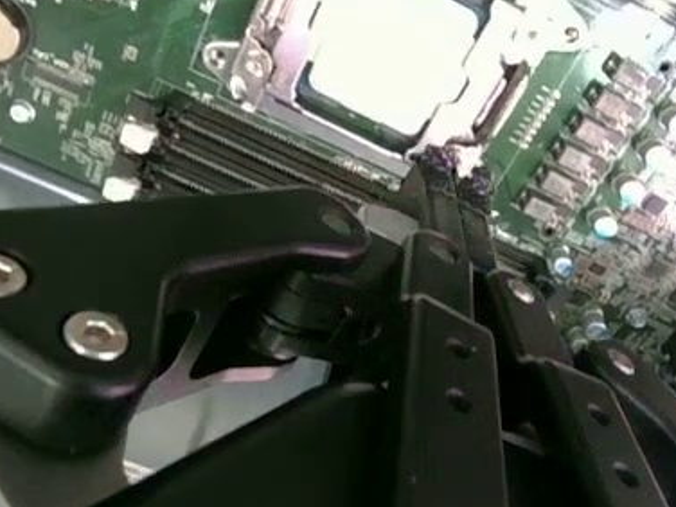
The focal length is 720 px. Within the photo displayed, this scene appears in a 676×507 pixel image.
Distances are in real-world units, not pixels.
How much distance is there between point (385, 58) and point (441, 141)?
0.03 m

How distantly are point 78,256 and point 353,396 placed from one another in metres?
0.04

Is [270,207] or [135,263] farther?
[270,207]

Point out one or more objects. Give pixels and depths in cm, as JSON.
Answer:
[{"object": "cpu", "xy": [396, 38], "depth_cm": 20.9}]

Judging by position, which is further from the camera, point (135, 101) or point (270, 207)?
point (135, 101)

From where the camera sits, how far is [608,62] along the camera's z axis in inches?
8.47

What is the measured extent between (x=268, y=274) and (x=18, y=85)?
174 mm

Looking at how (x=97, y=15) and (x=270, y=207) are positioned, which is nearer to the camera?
(x=270, y=207)

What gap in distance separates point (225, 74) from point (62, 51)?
0.171 feet

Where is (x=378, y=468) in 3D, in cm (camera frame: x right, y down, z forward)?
(0.4, 2.2, 7.4)

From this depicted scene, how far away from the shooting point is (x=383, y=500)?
2.65 inches

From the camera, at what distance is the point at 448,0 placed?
0.20 m

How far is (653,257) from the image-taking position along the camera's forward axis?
249 millimetres

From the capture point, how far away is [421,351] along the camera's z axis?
0.09 metres

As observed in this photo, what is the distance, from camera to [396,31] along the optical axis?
0.21m

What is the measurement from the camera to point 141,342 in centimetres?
7.5

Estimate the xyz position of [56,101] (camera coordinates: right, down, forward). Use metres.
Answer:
(-0.092, -0.050, 0.239)

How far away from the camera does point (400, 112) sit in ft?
0.73
